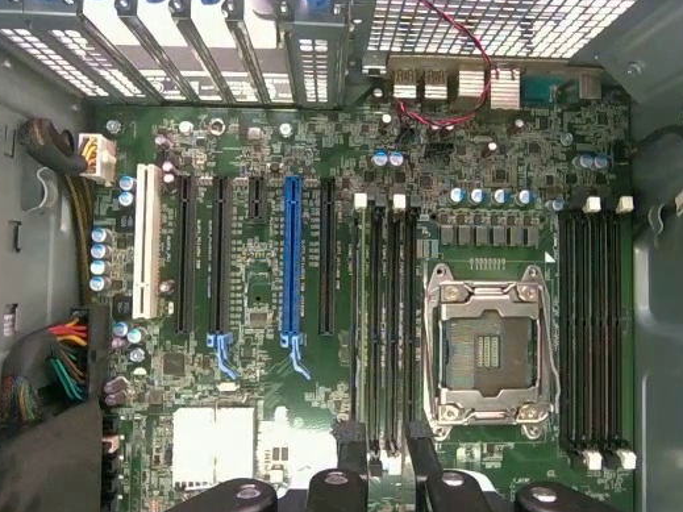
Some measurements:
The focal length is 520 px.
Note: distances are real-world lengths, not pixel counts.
The segment joining the point at 450,177 and the point at 30,499 has a length of 25.9 cm.
The direct distance between the point at 624,7 and the point at 658,395 works out to 20.9 cm.
Measured in 3D, the distance from the point at 324,102 to the point at 440,342 is 15.5 cm.
The point at 30,499 lies at roughly 21.3 cm from the camera.
